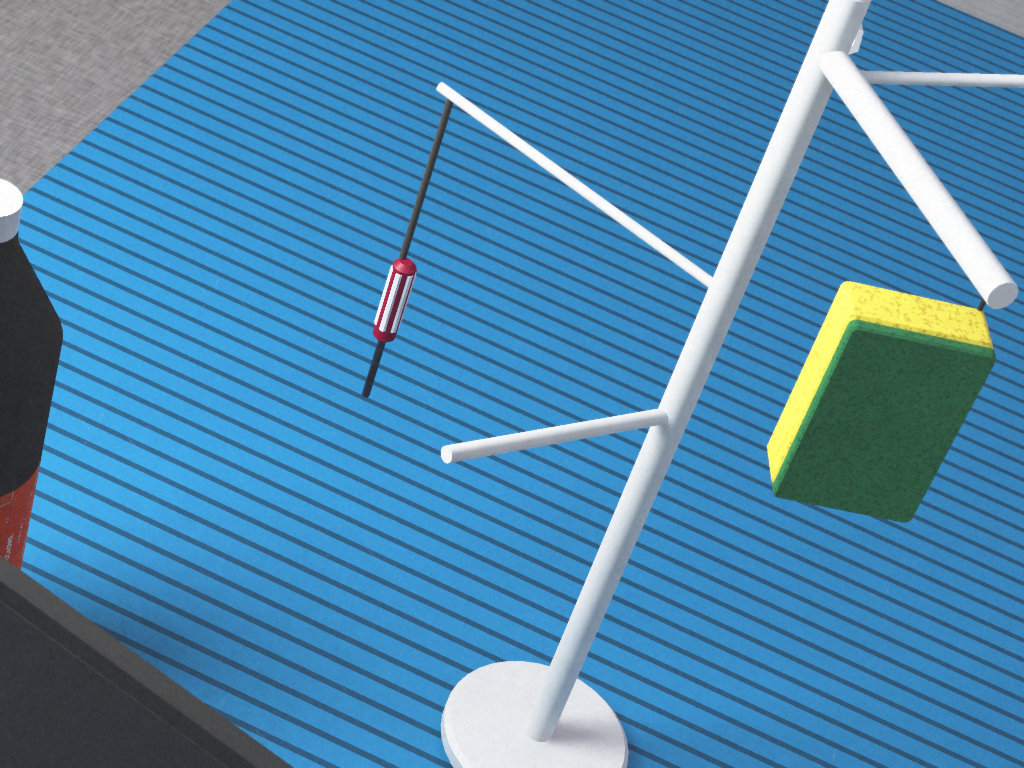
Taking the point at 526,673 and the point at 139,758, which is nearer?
the point at 139,758

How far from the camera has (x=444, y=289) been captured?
156.5cm

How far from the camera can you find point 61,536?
1.287m

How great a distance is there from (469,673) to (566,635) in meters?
0.100

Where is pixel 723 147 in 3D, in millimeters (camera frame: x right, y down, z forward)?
(175, -196, 1812)

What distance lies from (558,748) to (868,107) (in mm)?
475

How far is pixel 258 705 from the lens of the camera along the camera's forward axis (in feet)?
4.039

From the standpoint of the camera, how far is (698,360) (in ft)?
3.499

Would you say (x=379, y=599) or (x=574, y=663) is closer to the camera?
(x=574, y=663)

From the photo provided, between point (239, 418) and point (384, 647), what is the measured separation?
0.663ft

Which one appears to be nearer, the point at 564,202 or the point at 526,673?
the point at 526,673

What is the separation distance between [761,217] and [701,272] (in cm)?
5.3

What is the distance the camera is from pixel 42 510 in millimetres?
1298

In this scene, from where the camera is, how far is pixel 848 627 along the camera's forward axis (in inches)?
55.60

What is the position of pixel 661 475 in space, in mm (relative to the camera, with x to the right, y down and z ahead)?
(76, 47, 1117)

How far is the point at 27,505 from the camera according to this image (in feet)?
3.653

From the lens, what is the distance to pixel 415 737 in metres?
1.244
